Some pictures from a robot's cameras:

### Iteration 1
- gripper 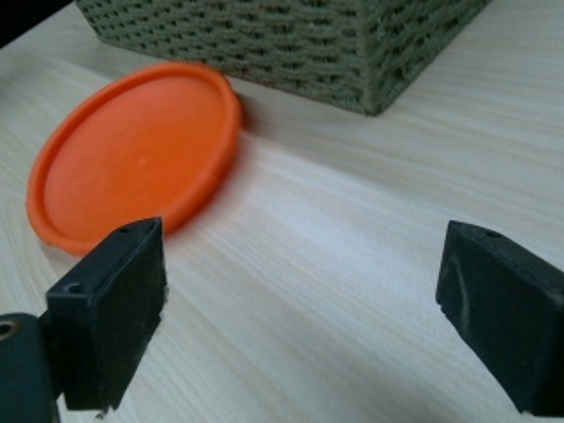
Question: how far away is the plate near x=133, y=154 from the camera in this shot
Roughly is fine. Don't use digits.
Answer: Two hundred fifty-two millimetres


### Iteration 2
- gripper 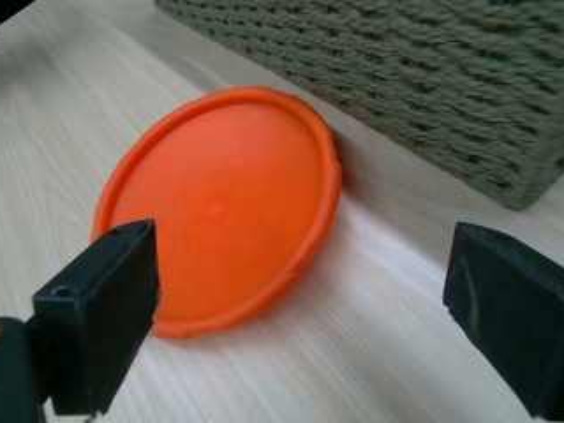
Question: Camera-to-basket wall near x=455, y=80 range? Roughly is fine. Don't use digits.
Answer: One hundred fifty-five millimetres

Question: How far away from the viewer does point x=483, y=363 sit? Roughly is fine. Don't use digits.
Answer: One hundred forty-nine millimetres


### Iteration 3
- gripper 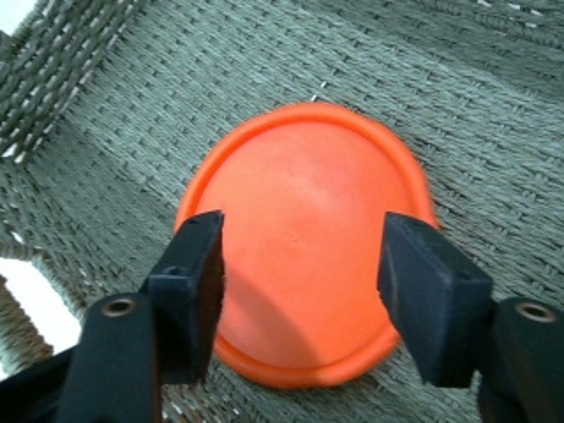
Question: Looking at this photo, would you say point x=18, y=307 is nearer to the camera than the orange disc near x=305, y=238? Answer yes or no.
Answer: Yes

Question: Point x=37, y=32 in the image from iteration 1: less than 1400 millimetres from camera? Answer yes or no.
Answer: Yes

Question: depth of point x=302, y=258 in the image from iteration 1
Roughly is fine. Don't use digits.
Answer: One hundred seventy-three millimetres

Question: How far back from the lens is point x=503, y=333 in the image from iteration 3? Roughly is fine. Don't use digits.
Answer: Sixty-four millimetres

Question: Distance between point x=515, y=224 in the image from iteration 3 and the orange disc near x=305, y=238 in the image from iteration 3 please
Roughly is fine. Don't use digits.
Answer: One hundred three millimetres

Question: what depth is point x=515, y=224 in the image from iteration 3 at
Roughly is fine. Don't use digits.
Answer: One hundred ninety-one millimetres

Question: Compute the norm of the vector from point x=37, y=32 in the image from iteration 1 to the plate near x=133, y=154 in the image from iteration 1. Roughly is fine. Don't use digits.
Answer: Four hundred fifty-five millimetres

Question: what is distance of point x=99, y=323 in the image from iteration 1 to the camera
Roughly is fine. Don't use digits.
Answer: Sixty-two millimetres

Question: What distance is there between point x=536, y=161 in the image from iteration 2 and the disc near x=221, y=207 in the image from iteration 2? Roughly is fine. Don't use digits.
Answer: One hundred forty-eight millimetres

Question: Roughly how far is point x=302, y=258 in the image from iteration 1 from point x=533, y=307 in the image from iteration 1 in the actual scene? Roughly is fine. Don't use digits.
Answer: One hundred ten millimetres

